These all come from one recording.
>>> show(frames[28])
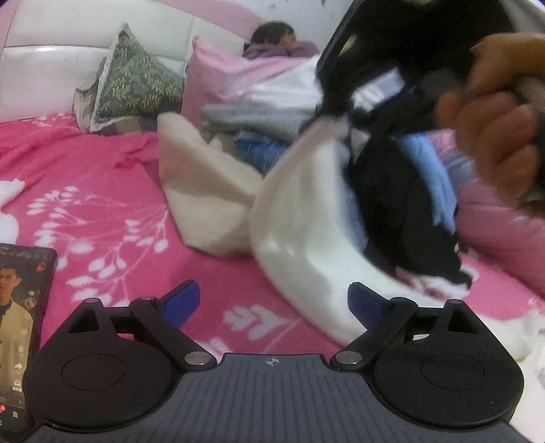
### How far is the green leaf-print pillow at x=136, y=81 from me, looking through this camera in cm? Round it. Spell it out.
forty-four centimetres

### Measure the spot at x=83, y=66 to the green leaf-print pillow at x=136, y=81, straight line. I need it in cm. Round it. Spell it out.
twenty centimetres

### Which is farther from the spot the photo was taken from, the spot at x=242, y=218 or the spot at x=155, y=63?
the spot at x=155, y=63

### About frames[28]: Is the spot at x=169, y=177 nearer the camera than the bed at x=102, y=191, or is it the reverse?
the bed at x=102, y=191

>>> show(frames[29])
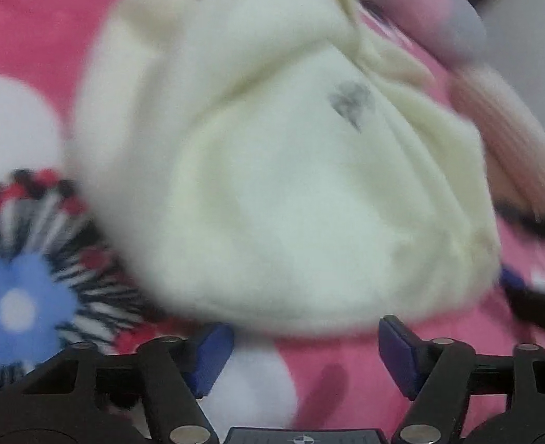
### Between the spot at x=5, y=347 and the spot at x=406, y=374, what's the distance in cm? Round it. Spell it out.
twelve centimetres

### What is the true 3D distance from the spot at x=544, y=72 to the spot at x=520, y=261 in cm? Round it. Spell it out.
one hundred forty-four centimetres

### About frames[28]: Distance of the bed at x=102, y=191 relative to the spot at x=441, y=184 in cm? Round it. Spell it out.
fifty centimetres

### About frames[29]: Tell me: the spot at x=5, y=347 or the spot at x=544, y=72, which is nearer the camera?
the spot at x=5, y=347

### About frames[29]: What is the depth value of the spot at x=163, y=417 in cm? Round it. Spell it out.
seven centimetres

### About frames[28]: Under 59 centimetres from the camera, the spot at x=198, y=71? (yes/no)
yes

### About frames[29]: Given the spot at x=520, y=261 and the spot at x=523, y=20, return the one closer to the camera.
the spot at x=520, y=261

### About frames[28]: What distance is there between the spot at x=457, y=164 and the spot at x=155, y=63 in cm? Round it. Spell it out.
seventy-two centimetres

